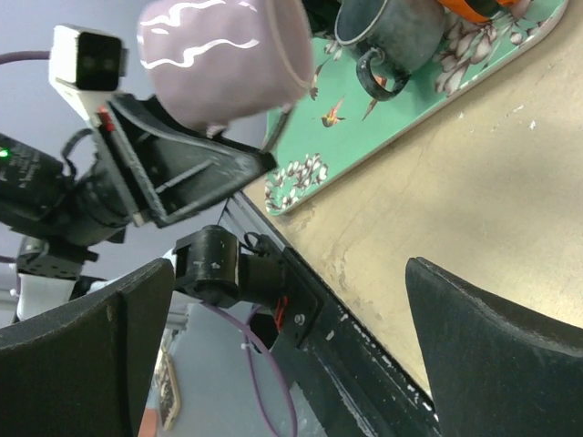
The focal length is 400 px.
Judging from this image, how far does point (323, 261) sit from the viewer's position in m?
0.491

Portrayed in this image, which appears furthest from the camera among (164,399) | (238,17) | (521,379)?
(164,399)

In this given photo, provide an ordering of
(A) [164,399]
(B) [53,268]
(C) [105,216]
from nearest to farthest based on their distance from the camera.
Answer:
(C) [105,216]
(B) [53,268]
(A) [164,399]

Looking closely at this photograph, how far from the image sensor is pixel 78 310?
0.092 m

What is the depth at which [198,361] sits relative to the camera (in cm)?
72.5

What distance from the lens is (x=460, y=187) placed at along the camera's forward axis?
0.350 meters

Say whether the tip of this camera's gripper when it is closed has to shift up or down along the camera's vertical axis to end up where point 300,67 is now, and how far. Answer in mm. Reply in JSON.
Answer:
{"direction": "up", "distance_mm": 110}

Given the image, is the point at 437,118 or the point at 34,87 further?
the point at 34,87

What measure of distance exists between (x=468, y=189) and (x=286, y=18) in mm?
212

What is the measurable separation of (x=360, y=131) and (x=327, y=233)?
13.2cm

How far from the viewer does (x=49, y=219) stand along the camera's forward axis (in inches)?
13.02

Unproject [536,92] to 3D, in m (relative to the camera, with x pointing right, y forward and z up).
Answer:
(0.194, 0.311, 0.100)

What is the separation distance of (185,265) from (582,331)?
0.429 metres

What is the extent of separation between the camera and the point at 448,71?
0.388 m

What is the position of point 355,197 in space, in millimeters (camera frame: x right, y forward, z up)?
(76, 470, 25)

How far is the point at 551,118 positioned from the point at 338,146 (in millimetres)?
261

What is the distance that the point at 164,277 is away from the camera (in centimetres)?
13.8

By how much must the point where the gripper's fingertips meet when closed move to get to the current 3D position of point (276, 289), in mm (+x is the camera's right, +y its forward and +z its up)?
(-19, 366, -74)

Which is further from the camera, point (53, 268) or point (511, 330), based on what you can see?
point (53, 268)

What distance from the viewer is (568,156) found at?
0.279 m

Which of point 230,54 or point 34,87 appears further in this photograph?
point 34,87

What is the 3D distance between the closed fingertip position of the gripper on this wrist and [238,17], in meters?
0.148

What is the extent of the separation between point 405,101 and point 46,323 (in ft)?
1.363

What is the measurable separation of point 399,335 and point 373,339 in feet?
0.113

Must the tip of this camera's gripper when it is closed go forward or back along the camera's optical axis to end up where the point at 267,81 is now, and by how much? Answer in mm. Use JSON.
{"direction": "forward", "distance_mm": 84}

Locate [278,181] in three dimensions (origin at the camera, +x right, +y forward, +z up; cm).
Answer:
(-2.1, 63.3, 5.8)

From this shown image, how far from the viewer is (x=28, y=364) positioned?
68mm
